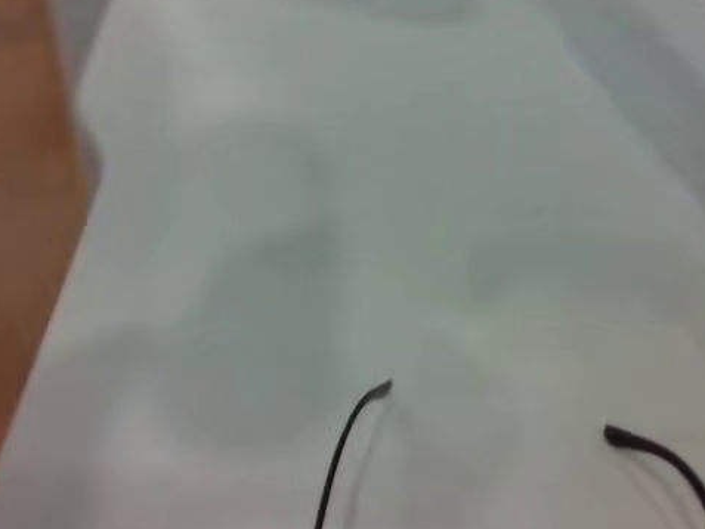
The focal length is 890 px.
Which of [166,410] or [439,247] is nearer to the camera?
[166,410]

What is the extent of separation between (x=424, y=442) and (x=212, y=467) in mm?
74

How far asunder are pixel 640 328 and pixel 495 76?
0.161m

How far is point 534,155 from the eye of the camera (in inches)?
16.51

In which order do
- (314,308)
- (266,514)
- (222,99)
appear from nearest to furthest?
1. (266,514)
2. (314,308)
3. (222,99)

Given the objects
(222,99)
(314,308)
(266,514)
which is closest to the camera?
(266,514)

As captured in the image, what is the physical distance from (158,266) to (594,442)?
0.174 meters

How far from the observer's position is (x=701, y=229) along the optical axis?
1.320 feet

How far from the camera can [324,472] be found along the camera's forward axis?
301 millimetres

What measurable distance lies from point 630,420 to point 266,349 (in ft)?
0.452

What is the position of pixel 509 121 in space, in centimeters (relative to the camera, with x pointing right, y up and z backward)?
(7.6, 7.0, -43.4)

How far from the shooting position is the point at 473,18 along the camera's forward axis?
0.486 metres

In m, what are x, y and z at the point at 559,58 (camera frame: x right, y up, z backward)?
(0.110, 0.109, -0.471)

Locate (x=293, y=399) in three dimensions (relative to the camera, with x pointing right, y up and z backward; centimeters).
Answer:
(-2.1, -4.8, -31.6)

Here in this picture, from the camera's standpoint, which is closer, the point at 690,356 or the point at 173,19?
the point at 690,356

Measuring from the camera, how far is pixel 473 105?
0.440m

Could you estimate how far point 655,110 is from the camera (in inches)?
17.85

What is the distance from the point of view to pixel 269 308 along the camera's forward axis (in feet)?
1.113

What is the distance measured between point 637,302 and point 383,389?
4.73 inches

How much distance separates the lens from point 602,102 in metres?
0.451

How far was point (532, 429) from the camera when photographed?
0.324 meters

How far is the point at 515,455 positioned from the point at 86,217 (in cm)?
18.7
